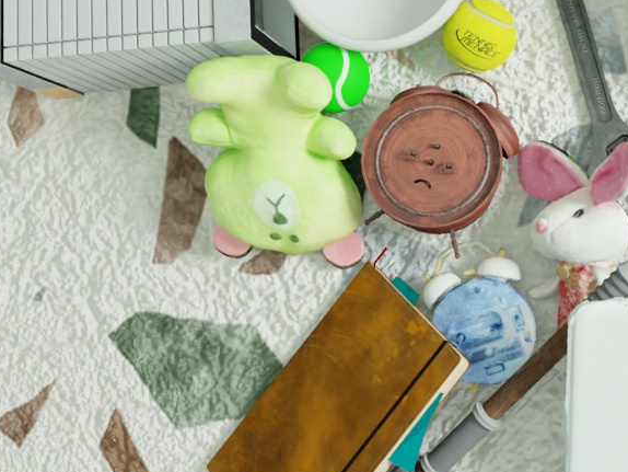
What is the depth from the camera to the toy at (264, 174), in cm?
86.3
